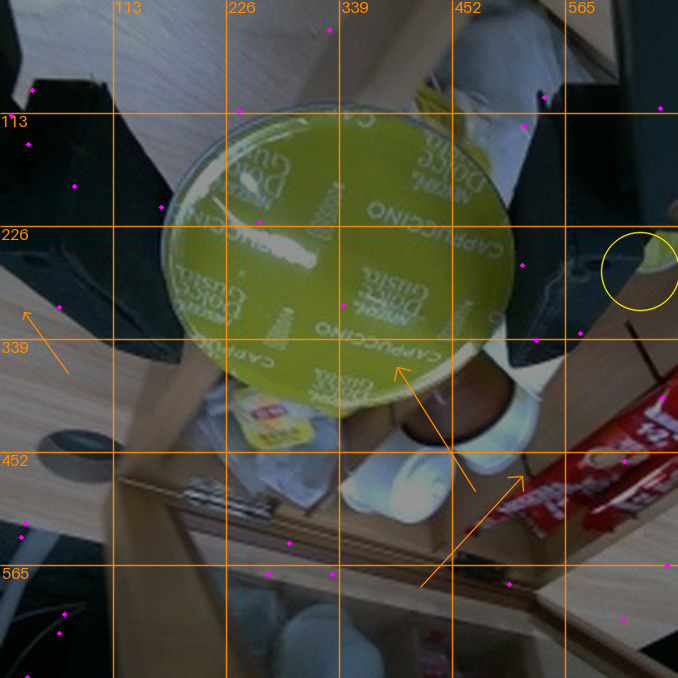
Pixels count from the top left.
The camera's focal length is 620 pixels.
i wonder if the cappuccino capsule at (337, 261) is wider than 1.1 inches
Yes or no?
yes
